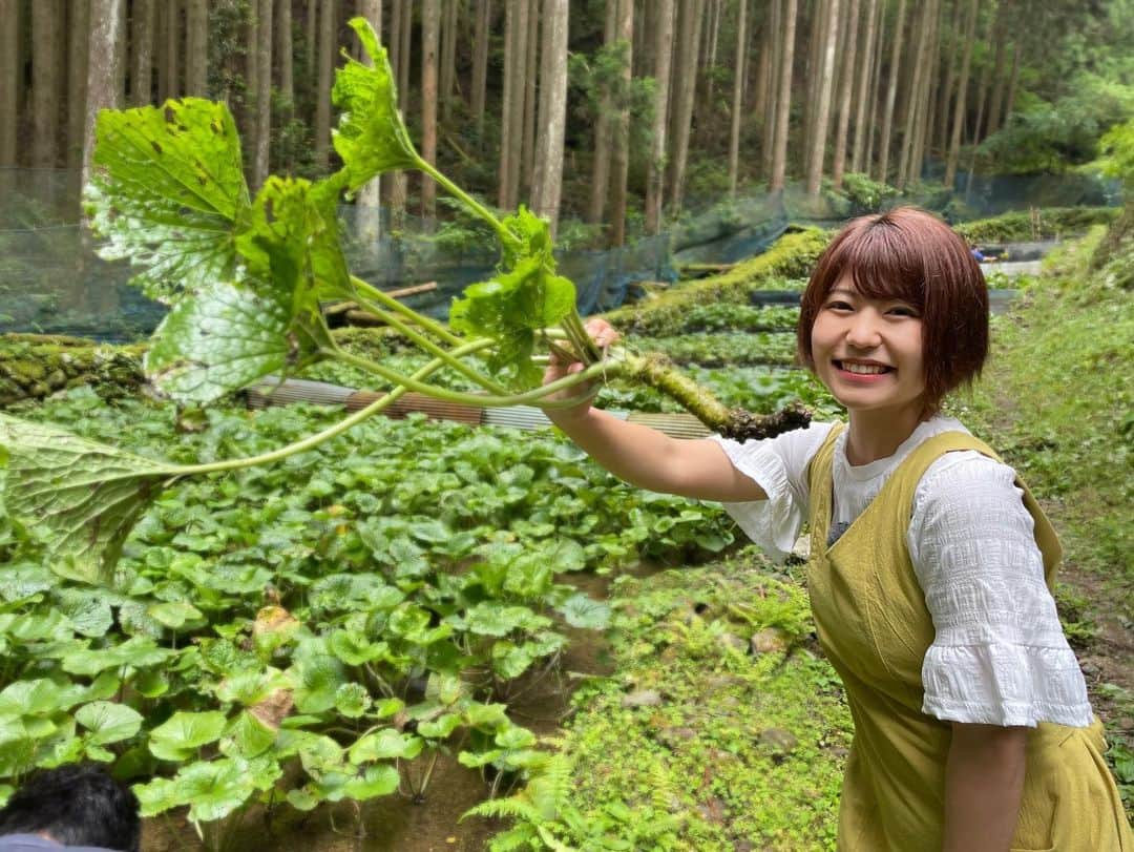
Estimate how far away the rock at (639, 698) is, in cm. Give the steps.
Edge pixels: (622, 699), (661, 697)
True size ≈ 12.7 cm
Size in pixels = √((661 - 622)² + (699 - 697)²) = 39 px
Focal length ≈ 850 px
Depth = focal length · true size / size in pixels = 850 · 12.7 / 39 = 276.8 cm
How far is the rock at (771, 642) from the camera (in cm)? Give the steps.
Edge pixels: (749, 640), (787, 640)
True size ≈ 13.7 cm
Size in pixels = 787 - 749 = 38 px
Depth = focal length · true size / size in pixels = 850 · 13.7 / 38 = 306.4 cm
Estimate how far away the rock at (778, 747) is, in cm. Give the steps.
Edge pixels: (765, 729), (789, 756)
True size ≈ 10.9 cm
Size in pixels = √((789 - 765)² + (756 - 729)²) = 36 px
Depth = focal length · true size / size in pixels = 850 · 10.9 / 36 = 257.4 cm
